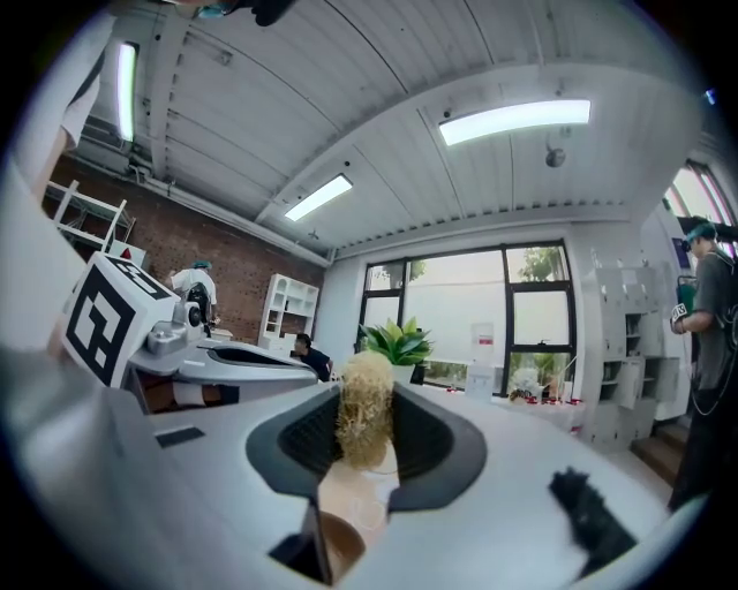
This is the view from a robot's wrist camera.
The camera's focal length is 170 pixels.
Q1. How far back from the lens is pixel (x=428, y=299) (centimeters)?
A1. 285 centimetres from the camera.

Q2. Who's closer to the camera, pixel (x=396, y=265) or pixel (x=290, y=167)?
A2. The closer one is pixel (x=290, y=167).

Q3. Can you tell me whether pixel (x=290, y=350) or pixel (x=266, y=187) is closer to the camera?
A3. Pixel (x=266, y=187) is closer to the camera.

